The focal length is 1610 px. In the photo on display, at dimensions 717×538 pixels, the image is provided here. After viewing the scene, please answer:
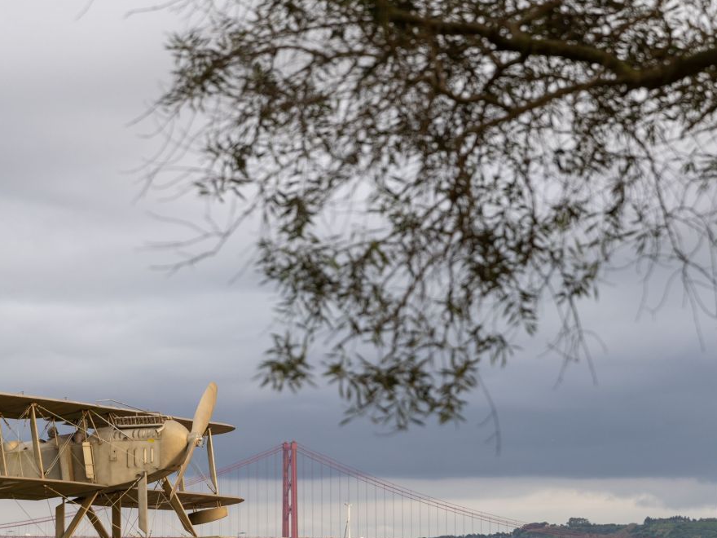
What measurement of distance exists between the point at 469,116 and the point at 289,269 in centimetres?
101

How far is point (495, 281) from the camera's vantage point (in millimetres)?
7061

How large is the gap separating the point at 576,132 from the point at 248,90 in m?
1.49

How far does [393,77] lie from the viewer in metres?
6.76

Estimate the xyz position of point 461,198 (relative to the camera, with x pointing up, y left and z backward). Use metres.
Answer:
(0.30, -0.45, -7.00)

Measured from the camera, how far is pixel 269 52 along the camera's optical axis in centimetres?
696

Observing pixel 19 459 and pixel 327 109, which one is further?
pixel 19 459

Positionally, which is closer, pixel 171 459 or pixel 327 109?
pixel 327 109

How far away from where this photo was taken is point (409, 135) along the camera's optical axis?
685cm

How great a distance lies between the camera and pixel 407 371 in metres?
6.78

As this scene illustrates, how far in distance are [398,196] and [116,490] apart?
77.2 ft

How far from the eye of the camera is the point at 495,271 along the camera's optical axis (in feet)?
23.2

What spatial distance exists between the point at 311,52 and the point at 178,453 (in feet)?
74.8

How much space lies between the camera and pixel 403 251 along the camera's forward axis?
688 centimetres

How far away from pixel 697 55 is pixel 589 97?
910 millimetres

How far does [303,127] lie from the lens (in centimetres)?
693

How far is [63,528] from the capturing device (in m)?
30.4

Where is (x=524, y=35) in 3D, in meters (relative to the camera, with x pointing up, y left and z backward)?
(0.95, -0.68, -6.60)

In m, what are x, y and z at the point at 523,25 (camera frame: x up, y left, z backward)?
(1.02, -0.70, -6.82)

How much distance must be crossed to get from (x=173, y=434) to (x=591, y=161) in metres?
22.5
